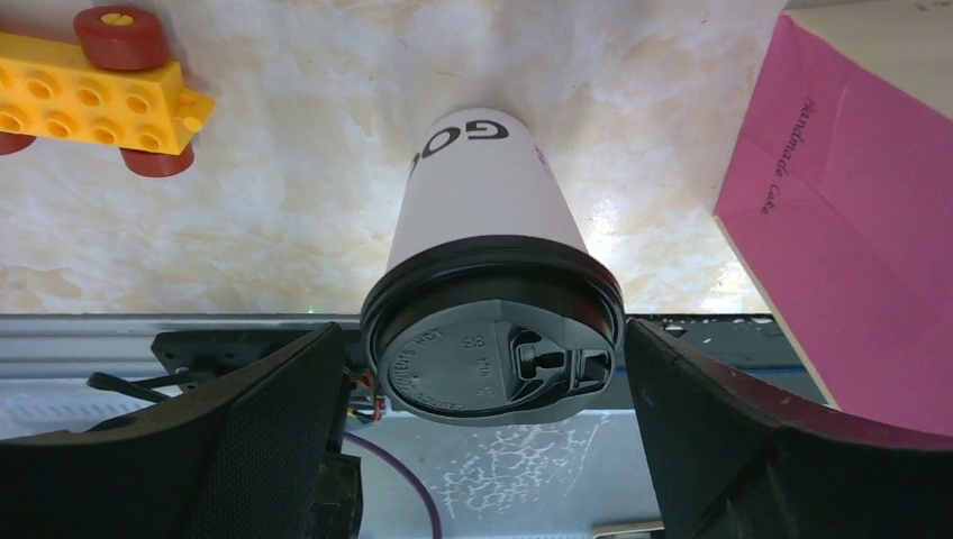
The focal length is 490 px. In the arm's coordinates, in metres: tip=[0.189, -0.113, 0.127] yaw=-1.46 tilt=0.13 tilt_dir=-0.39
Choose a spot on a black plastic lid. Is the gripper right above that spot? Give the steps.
Black plastic lid: at (492, 357)
Spot straight below the gripper: (484, 332)
Offset right in the picture ~ 0.003 m
Offset up in the picture ~ -0.012 m
Picture right, in the arm's axes = (cos(yaw), sin(yaw)) = (cos(-1.46), sin(-1.46)) = (0.111, -0.994)
Picture up, in the arm's axes = (-sin(yaw), cos(yaw)) = (0.994, 0.111)
Move = offset right * picture right + offset up * picture up = 0.003 * (0.111, -0.994) + (-0.012) * (0.994, 0.111) = (-0.012, -0.004) m
Goal = tip + move = (0.189, -0.113) + (-0.012, -0.004) = (0.177, -0.117) m
Length of the move = sqrt((-0.012)**2 + (-0.004)**2) = 0.013 m
Lined up (within 0.02 m)? 0.013 < 0.02, so yes
